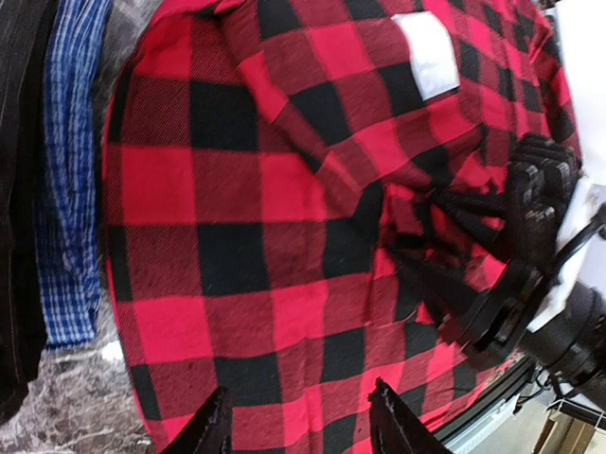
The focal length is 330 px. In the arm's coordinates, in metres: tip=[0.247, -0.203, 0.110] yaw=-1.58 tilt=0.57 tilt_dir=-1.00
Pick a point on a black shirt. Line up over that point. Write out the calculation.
Black shirt: pixel (15, 189)
Spot straight below the gripper: (223, 311)
Gap right in the image ~ -0.090 m
Gap up in the image ~ 0.070 m
Image right, in the arm's axes = (cos(yaw), sin(yaw)) = (cos(-1.58), sin(-1.58)) = (-0.009, -1.000)
Image up, in the arm's axes = (-sin(yaw), cos(yaw)) = (1.000, -0.009)
Move = gap right * image right + gap up * image up = -0.090 * (-0.009, -1.000) + 0.070 * (1.000, -0.009) = (0.071, 0.089) m
Target = tip + move = (0.247, -0.203) + (0.071, 0.089) = (0.318, -0.114) m
Distance to move = sqrt(0.071**2 + 0.089**2) = 0.114 m
Lined up before moving (within 0.02 m)? 0.114 >= 0.02, so no
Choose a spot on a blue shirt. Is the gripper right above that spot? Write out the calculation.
Blue shirt: pixel (71, 189)
Spot straight below the gripper: (223, 311)
Gap right in the image ~ -0.072 m
Gap up in the image ~ 0.069 m
Image right, in the arm's axes = (cos(yaw), sin(yaw)) = (cos(-1.58), sin(-1.58)) = (-0.009, -1.000)
Image up, in the arm's axes = (-sin(yaw), cos(yaw)) = (1.000, -0.009)
Move = gap right * image right + gap up * image up = -0.072 * (-0.009, -1.000) + 0.069 * (1.000, -0.009) = (0.070, 0.071) m
Target = tip + move = (0.247, -0.203) + (0.070, 0.071) = (0.317, -0.132) m
Distance to move = sqrt(0.070**2 + 0.071**2) = 0.100 m
Lined up (within 0.02 m)? 0.100 >= 0.02, so no
